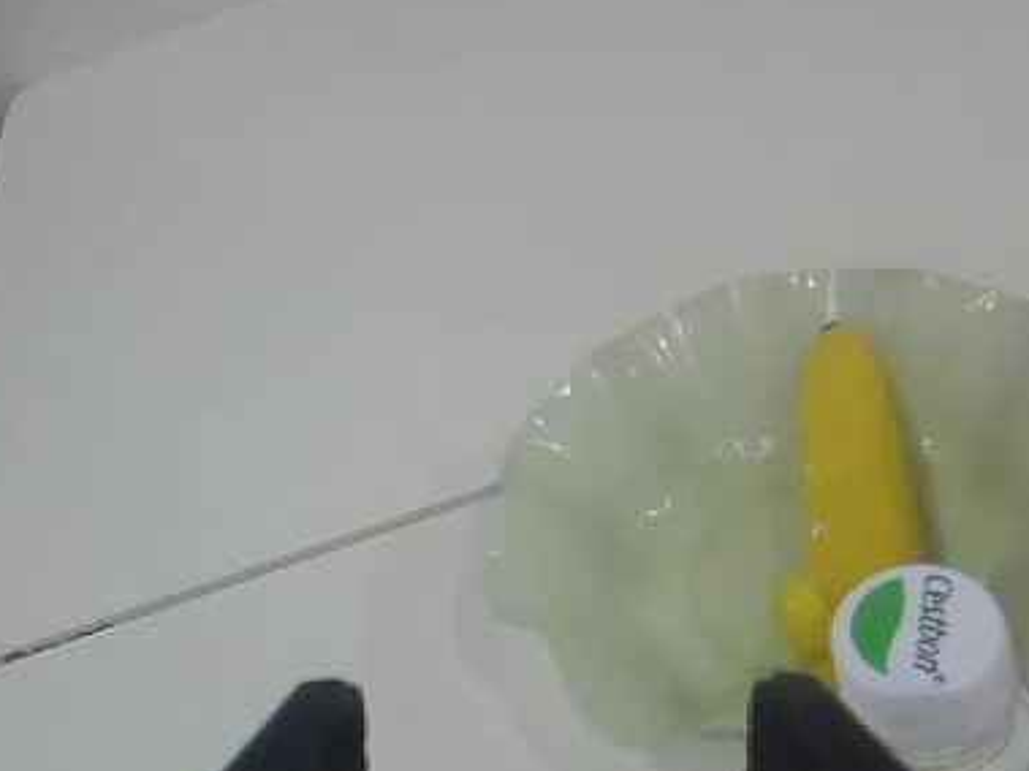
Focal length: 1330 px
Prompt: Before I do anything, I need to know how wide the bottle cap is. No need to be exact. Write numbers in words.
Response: Three centimetres

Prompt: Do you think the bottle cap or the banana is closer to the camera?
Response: The bottle cap

